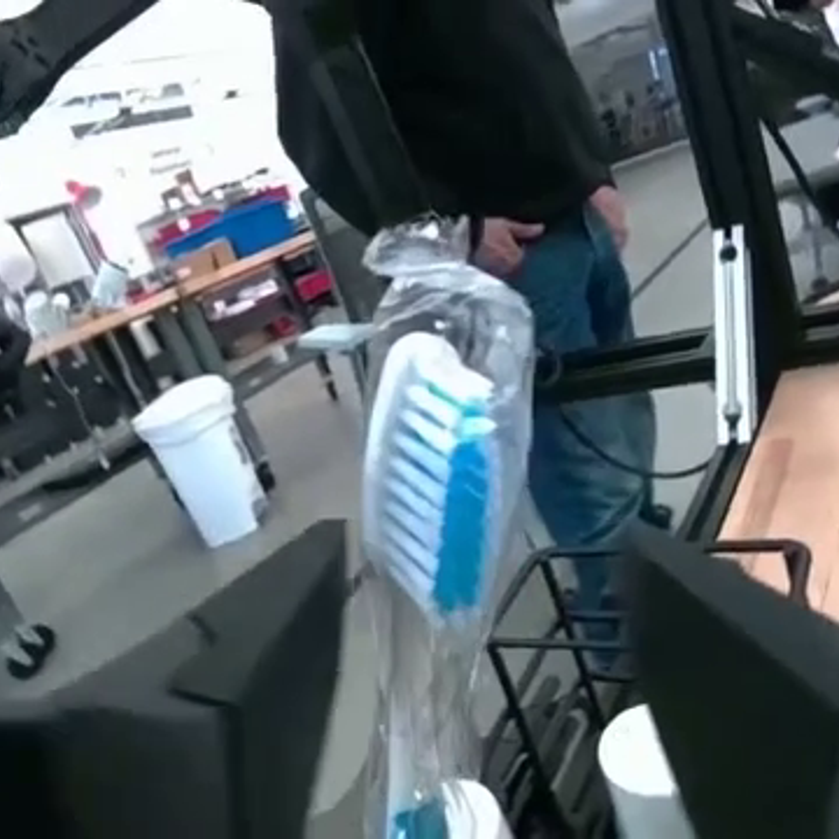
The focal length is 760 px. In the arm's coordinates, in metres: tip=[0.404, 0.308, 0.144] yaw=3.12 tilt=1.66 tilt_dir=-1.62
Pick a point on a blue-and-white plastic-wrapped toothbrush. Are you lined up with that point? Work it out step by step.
Blue-and-white plastic-wrapped toothbrush: pixel (434, 525)
Going straight down, the gripper lands: below the picture
Offset right in the picture ≈ -0.002 m
Offset up in the picture ≈ -0.026 m, after correcting for the viewing angle (in raw pixels, the point is above the landing spot)
Picture right, in the arm's axes = (cos(yaw), sin(yaw)) = (cos(3.12), sin(3.12)) = (-1.000, 0.022)
Picture up, in the arm's axes = (-sin(yaw), cos(yaw)) = (-0.022, -1.000)
Move = offset right * picture right + offset up * picture up = -0.002 * (-1.000, 0.022) + (-0.026) * (-0.022, -1.000) = (0.003, 0.026) m
New position = tip + move = (0.404, 0.308) + (0.003, 0.026) = (0.407, 0.334) m
Distance to move = sqrt(0.003^2 + 0.026^2) = 0.026 m
Lined up (within 0.02 m)? 0.026 >= 0.02, so no
